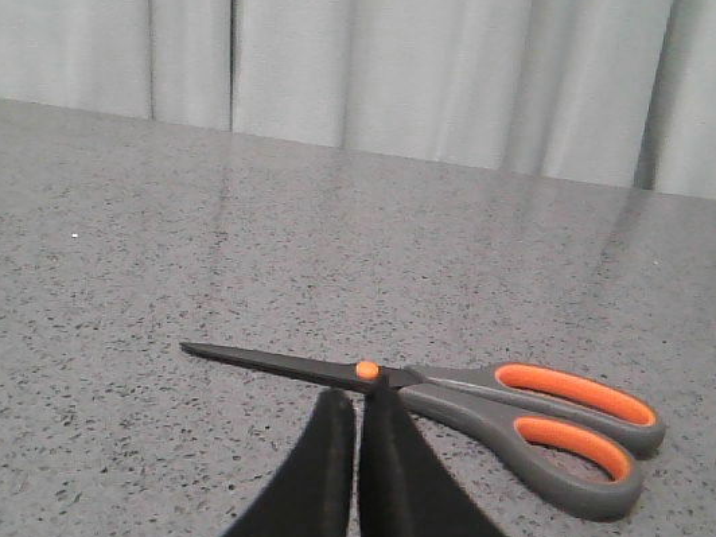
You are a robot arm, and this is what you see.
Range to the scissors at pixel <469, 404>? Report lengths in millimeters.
268 millimeters

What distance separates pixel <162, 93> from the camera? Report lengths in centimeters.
60.1 centimeters

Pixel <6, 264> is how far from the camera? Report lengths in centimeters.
33.1 centimeters

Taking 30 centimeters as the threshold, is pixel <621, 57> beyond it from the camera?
yes

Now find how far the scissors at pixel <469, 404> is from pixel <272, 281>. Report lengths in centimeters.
13.5 centimeters

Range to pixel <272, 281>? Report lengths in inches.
14.0 inches

